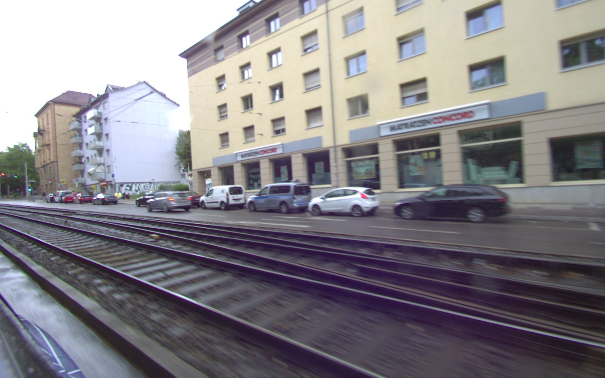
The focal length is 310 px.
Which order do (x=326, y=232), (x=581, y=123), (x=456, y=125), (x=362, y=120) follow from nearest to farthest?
(x=326, y=232), (x=581, y=123), (x=456, y=125), (x=362, y=120)

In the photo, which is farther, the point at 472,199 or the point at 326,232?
the point at 472,199

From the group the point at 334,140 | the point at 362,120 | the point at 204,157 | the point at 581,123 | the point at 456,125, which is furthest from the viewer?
the point at 204,157

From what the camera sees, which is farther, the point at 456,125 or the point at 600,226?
the point at 456,125

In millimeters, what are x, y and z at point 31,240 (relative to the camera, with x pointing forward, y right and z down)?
(10161, -8594, 1643)

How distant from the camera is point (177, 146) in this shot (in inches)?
2333

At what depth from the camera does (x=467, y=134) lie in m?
16.9

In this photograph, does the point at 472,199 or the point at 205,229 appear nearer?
the point at 205,229

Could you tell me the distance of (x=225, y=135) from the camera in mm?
31165

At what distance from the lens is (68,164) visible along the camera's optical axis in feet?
218

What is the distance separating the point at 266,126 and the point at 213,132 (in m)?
7.82

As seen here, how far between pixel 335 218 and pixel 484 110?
955 cm

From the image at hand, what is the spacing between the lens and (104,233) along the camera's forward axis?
10316mm

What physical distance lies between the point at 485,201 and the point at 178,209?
703 inches

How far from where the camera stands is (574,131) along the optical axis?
13.8 meters

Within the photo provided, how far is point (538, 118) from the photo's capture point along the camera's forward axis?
48.1ft

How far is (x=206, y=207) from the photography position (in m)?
24.8

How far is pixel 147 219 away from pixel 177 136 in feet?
167

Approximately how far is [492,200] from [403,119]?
834cm

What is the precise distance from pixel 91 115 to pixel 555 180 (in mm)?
63709

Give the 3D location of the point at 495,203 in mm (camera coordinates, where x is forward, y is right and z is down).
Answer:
(11710, 7350, 545)

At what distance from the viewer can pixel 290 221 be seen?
13.3 m

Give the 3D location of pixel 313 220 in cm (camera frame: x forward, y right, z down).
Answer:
(1357, 67, 136)
